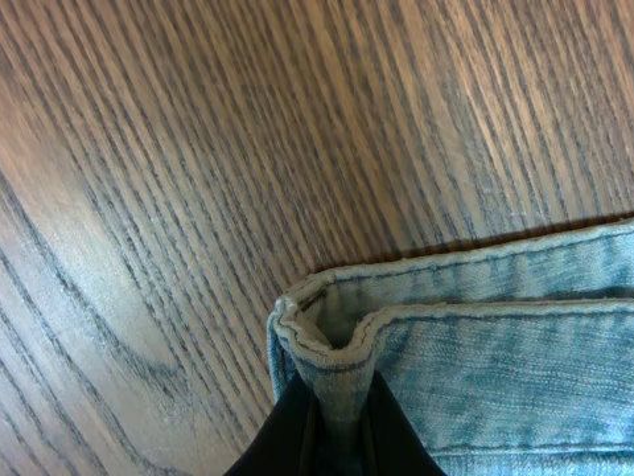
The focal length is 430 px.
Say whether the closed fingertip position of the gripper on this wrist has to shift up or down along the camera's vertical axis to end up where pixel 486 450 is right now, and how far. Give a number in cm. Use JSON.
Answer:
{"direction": "down", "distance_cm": 1.9}

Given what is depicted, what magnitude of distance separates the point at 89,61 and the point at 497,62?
9.2 centimetres

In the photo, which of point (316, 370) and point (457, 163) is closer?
point (316, 370)

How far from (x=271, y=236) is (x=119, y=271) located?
38mm

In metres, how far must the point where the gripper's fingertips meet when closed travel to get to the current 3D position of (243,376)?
0.026

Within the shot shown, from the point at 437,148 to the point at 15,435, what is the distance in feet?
0.419

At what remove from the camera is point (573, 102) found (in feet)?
0.318

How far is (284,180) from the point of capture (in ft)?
0.332

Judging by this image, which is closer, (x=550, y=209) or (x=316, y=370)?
(x=316, y=370)

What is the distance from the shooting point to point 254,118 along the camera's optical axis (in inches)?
3.92

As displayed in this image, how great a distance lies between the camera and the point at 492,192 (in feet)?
0.330

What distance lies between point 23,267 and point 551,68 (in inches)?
5.24

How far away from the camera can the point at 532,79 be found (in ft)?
0.316

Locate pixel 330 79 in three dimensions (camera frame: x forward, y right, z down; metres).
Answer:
(0.097, 0.003, -0.036)

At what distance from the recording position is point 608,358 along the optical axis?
9.8 centimetres

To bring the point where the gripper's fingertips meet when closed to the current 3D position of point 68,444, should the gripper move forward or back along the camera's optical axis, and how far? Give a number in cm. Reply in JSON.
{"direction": "forward", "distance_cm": 1.7}

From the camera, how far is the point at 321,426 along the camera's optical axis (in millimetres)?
78

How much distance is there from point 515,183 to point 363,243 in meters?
0.039

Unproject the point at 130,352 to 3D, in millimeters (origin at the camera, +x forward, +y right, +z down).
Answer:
(108, -46, 28)

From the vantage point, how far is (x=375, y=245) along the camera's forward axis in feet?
0.338

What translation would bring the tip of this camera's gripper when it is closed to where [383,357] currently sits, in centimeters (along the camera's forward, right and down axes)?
(0.4, 1.2, -0.6)

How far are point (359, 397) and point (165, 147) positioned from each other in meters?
0.069

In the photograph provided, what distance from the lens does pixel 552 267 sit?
0.323ft

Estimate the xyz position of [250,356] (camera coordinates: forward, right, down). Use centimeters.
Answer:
(10.8, -1.6, 2.9)
